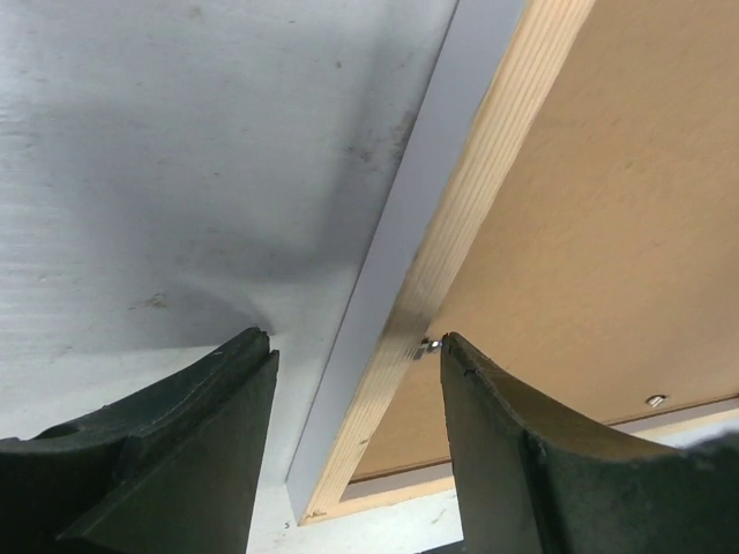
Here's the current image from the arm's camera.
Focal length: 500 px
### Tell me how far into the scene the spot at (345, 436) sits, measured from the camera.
Approximately 17.3cm.

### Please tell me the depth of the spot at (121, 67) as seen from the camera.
Approximately 9.1cm.

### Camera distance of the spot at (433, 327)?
Approximately 16.7cm.

